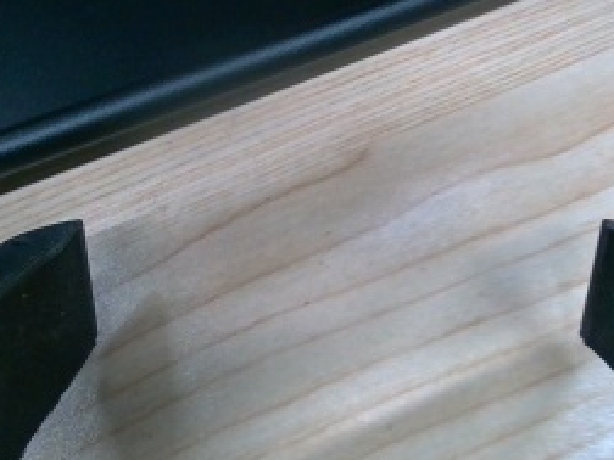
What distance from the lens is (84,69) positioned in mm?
130

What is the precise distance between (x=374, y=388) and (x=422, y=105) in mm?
72

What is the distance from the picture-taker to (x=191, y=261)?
0.384 ft

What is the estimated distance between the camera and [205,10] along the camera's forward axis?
13.9 centimetres

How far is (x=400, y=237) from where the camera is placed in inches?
4.82

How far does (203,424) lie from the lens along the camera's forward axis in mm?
104

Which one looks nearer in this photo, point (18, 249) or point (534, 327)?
point (18, 249)

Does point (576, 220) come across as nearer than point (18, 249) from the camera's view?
No

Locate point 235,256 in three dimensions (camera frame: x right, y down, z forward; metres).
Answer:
(-0.016, 0.006, 0.118)

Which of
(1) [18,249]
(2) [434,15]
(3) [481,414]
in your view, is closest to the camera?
(1) [18,249]

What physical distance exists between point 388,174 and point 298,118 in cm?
2.7

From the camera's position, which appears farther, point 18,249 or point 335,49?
point 335,49

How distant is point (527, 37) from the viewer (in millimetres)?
148

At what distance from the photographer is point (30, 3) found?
0.14 meters

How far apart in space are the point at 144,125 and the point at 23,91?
1.25 inches

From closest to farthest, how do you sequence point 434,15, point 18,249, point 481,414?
1. point 18,249
2. point 481,414
3. point 434,15

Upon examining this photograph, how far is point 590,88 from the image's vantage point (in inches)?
5.58

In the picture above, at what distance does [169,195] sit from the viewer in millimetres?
123

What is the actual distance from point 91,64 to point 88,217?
0.136 ft

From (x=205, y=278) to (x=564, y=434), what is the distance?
0.08 m

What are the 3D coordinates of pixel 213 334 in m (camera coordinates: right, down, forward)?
(-0.020, 0.022, 0.111)

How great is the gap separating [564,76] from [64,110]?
4.99 inches

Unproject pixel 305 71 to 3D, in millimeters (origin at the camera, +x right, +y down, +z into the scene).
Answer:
(0, -41, 136)
